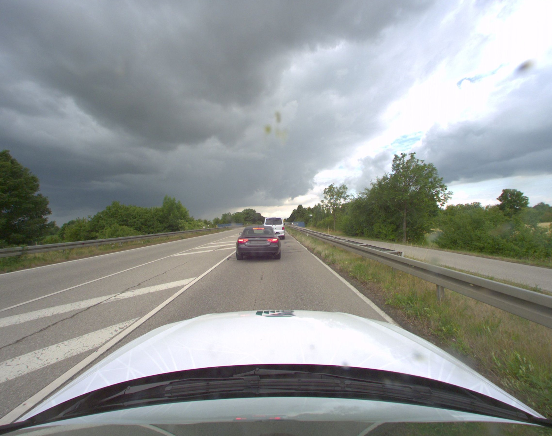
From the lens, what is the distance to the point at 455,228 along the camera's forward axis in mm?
12651

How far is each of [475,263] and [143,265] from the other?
38.3ft

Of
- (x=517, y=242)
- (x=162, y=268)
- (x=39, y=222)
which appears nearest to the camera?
(x=162, y=268)

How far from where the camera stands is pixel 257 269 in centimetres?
766

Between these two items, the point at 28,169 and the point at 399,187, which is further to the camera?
the point at 28,169

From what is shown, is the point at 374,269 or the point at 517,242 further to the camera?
the point at 517,242

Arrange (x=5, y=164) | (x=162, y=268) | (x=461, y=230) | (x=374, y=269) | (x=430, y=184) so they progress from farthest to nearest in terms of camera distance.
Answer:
(x=5, y=164), (x=430, y=184), (x=461, y=230), (x=162, y=268), (x=374, y=269)

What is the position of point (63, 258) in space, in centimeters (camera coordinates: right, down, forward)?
(-929, 173, 1008)

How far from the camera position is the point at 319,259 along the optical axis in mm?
9516

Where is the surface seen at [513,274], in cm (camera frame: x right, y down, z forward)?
(637, 150, 643)

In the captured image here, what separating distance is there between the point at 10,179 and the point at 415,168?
97.2ft

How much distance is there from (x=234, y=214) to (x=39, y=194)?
194 ft

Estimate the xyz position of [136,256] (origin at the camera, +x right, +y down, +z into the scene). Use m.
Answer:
(-6.74, 1.87, 11.22)

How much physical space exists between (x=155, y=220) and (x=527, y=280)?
3012cm

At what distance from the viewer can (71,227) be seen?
3958 centimetres

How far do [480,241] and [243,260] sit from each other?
439 inches

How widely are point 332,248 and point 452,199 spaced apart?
366 inches

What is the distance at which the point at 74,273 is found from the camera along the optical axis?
753cm

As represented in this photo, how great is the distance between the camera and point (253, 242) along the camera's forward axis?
29.5ft

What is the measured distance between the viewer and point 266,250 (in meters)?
8.82

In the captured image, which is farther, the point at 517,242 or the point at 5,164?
the point at 5,164

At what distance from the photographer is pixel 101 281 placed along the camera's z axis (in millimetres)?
6287

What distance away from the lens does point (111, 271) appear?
757cm
